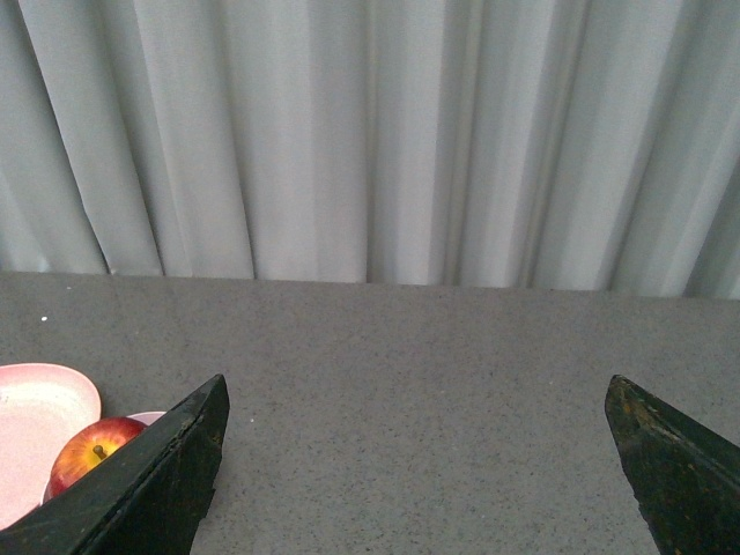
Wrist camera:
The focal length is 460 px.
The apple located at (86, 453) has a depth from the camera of 32.2 centimeters.
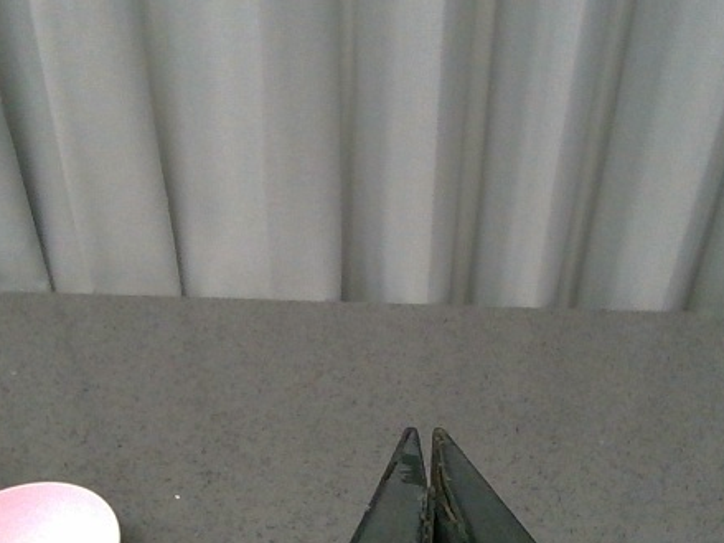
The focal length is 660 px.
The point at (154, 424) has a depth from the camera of 52.5 centimeters.
